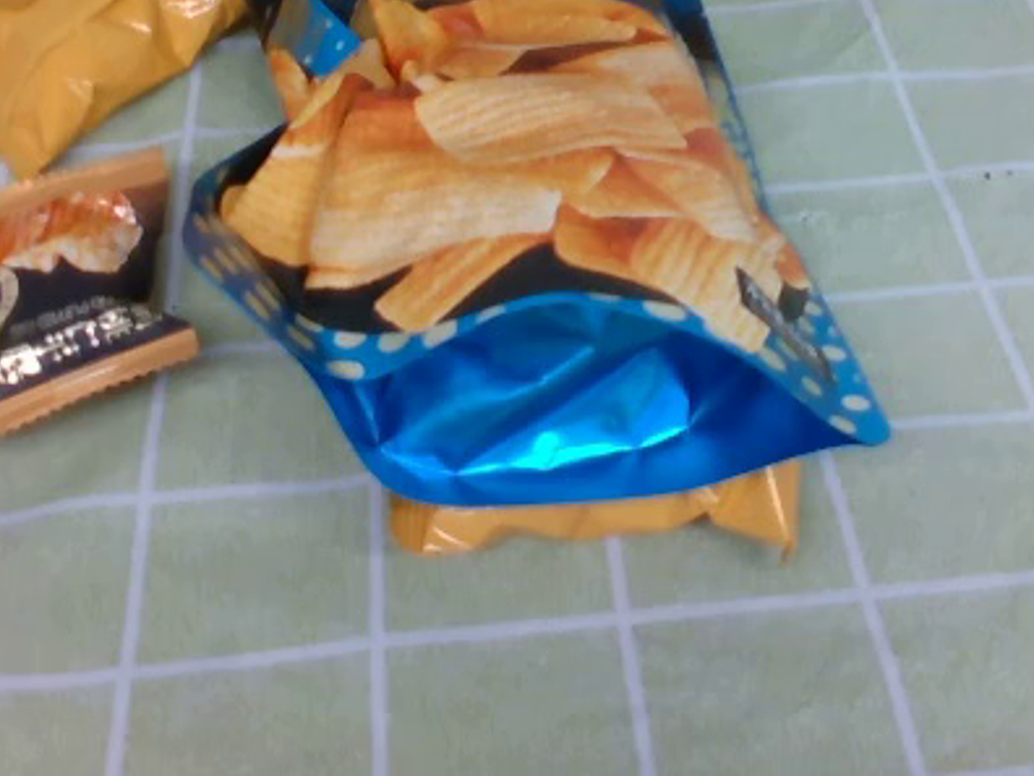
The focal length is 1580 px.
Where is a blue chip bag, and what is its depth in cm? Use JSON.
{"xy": [502, 233], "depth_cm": 28.9}
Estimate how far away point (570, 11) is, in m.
0.381
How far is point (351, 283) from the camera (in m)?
0.293
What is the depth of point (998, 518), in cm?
33.3
